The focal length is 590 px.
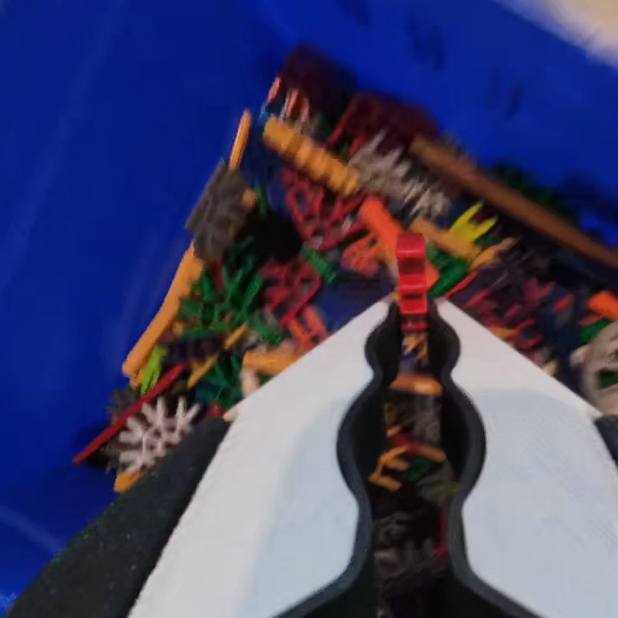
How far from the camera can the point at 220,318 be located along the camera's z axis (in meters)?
0.236

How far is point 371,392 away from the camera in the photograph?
10.0 centimetres

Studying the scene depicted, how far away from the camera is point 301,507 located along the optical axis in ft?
0.257

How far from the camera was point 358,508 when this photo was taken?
76 millimetres

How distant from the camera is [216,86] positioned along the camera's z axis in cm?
21.2

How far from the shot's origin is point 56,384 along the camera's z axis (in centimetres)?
22.6
